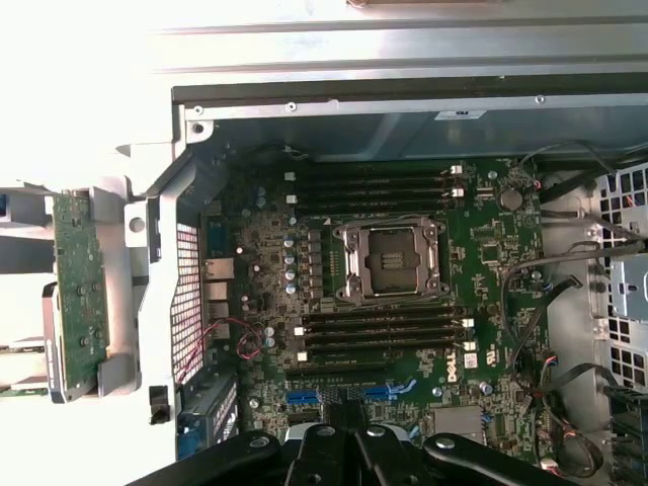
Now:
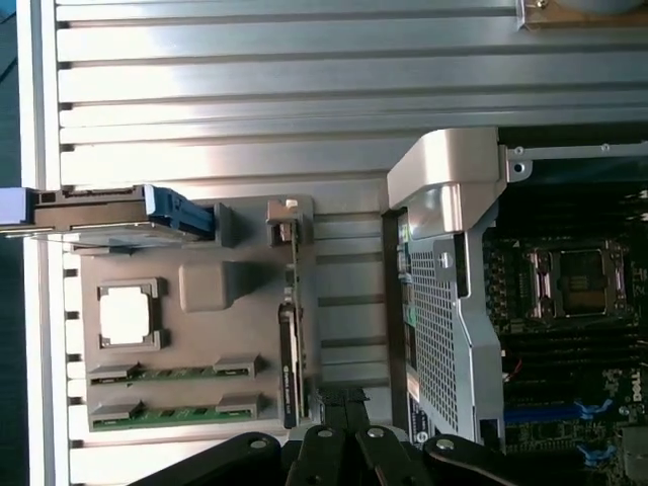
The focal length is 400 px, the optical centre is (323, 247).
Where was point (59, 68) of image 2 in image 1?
out of view
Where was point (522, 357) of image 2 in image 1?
[327, 337]
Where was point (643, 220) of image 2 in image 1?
[454, 196]
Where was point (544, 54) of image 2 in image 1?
[371, 29]
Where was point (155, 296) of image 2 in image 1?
out of view
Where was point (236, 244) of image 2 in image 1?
[47, 222]
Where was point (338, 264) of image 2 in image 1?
hidden
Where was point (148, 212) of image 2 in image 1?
out of view
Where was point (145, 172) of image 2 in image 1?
out of view
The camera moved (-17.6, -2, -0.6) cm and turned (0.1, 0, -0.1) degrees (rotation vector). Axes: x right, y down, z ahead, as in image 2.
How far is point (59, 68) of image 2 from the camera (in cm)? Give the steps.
Same point in image 1: out of view, so can't triangulate
Depth: about 38.5 cm
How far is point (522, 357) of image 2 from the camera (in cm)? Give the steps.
Same point in image 1: (327, 337)
Lens distortion: small
Without the rotation = (327, 337) rotated by (-0.1, 0, 0.1) degrees = (327, 338)
Disparity in x = 327 - 522 = -195 px
Pixels from centre = 327 - 323 = 4 px
Depth = (focal length * move right - pixels from centre * move ahead) / disparity = (400 * (-17.6) - 4 * (-0.6)) / (-195) = (-7040 - (-2.4)) / (-195) = -7037.6 / (-195) = 36.1 cm
